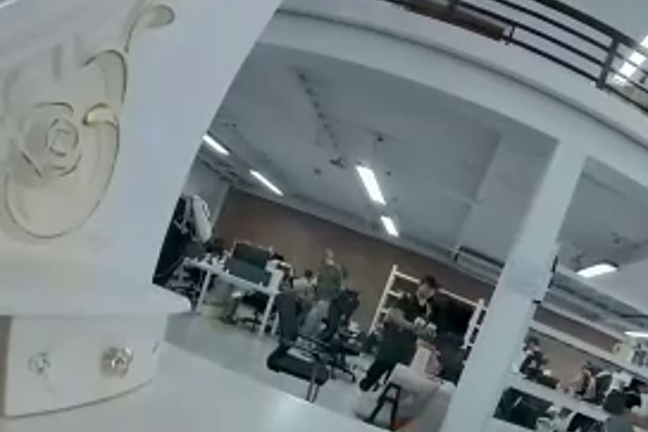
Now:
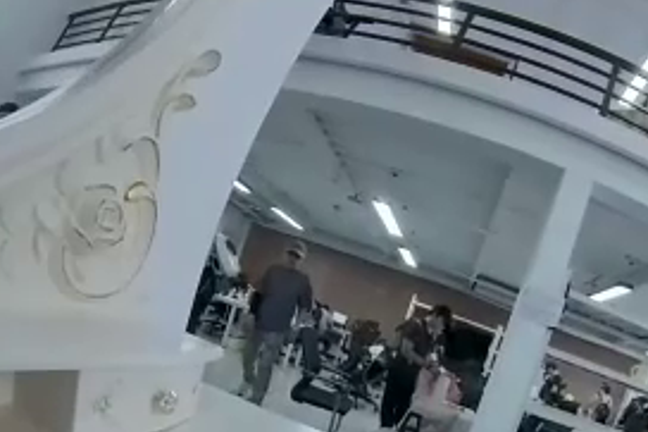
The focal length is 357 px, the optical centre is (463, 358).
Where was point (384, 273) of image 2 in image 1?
[365, 241]
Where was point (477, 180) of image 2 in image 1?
[466, 148]
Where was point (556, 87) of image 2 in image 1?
[553, 56]
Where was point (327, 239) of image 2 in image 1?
[307, 205]
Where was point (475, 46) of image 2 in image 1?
[472, 10]
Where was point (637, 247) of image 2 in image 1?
[625, 225]
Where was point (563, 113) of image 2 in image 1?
[560, 83]
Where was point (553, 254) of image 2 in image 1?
[542, 227]
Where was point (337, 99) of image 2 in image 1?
[323, 56]
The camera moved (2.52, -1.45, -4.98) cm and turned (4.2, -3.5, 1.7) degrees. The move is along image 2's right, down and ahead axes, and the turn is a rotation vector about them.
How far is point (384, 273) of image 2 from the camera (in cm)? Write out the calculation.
In image 1: (365, 241)
Lens distortion: small
Corrected for the turn = (365, 241) rotated by (-4.2, 3.5, -1.7) degrees = (387, 273)
Disparity in x = 387 − 384 = 3 px, too small to triangulate
Depth by eye ≈ 466.5 cm
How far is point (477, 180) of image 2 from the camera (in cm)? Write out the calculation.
In image 1: (466, 148)
Lens distortion: too large to triangulate
Depth by eye ≈ 298.5 cm
